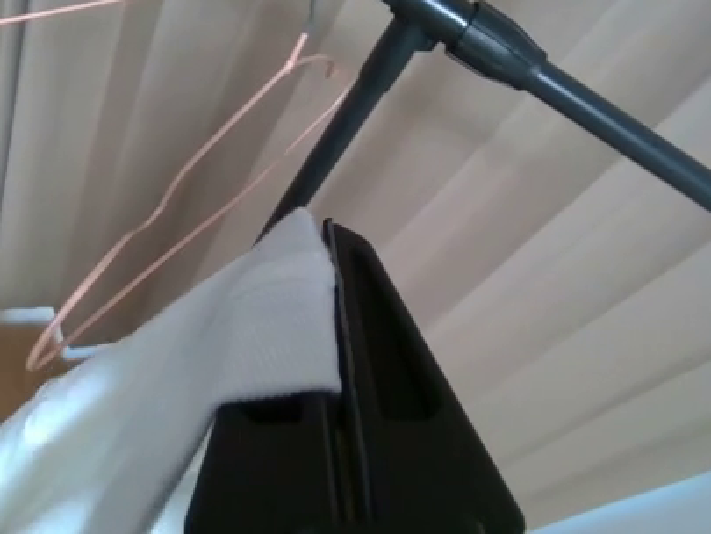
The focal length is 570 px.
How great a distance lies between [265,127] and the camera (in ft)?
2.766

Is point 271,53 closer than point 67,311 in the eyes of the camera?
Yes

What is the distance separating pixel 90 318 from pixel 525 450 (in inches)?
39.31

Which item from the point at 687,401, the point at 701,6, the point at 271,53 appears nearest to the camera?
the point at 701,6

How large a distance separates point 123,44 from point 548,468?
117.2 centimetres

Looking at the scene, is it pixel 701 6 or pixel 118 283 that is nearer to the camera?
pixel 701 6

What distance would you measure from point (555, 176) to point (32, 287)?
109.7cm

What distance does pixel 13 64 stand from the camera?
0.796 m

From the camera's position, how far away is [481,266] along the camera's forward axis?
93.8cm

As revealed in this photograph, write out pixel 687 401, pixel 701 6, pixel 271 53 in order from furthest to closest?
pixel 687 401 > pixel 271 53 > pixel 701 6

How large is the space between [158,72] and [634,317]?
81.3 cm

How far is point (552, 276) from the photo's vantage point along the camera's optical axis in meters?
0.923

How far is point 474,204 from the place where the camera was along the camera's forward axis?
0.877 metres

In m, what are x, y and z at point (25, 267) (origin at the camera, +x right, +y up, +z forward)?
(-0.720, -0.002, 1.157)

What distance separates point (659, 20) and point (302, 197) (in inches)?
18.80

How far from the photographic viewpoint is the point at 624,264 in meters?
0.881

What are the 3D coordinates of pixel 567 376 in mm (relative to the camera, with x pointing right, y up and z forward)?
(373, -195, 1073)

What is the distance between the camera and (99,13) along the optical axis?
771 millimetres

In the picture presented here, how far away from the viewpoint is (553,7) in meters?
0.667

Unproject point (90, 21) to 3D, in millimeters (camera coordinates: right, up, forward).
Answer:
(-381, 355, 775)

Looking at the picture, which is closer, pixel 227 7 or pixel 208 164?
pixel 227 7

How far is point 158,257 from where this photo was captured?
3.701 feet

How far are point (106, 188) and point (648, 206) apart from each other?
843mm
